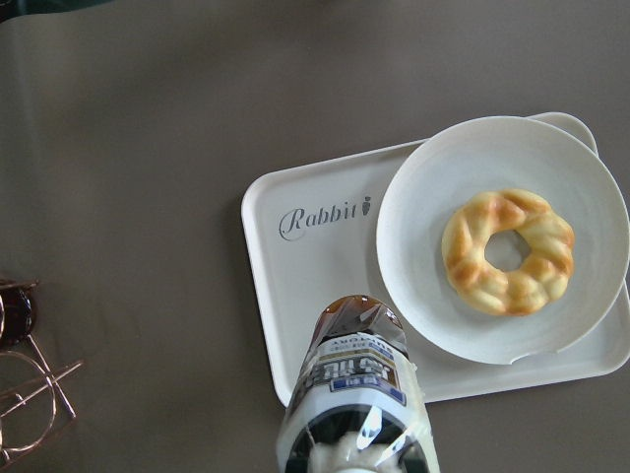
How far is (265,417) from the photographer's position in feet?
1.377

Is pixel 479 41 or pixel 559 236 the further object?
pixel 479 41

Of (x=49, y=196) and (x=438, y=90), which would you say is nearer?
(x=438, y=90)

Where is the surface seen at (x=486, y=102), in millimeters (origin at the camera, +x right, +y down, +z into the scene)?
(149, -115, 397)

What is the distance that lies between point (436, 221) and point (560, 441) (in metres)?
0.217

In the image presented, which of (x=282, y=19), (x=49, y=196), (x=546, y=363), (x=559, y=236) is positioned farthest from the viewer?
(x=49, y=196)

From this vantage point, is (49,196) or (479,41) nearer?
(479,41)

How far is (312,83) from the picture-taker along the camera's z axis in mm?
416

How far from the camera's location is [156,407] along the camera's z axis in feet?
1.419

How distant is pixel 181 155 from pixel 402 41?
227 millimetres

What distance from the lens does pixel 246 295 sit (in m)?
0.422

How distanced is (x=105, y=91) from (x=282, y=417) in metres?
0.352

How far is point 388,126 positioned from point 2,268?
1.319 ft

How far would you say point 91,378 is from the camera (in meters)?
0.441

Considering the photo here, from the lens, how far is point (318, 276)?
1.352ft

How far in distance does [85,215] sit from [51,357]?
0.471 feet

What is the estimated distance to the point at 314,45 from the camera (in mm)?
416

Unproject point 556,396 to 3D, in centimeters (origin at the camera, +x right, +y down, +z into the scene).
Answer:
(20.7, 13.9, 39.0)

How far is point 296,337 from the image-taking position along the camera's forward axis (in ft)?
1.359

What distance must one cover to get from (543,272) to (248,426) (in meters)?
0.291

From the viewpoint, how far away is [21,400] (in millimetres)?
450

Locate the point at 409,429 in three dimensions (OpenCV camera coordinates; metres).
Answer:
(0.032, 0.066, 0.154)

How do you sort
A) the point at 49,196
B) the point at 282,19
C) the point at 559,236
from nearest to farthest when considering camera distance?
the point at 559,236, the point at 282,19, the point at 49,196
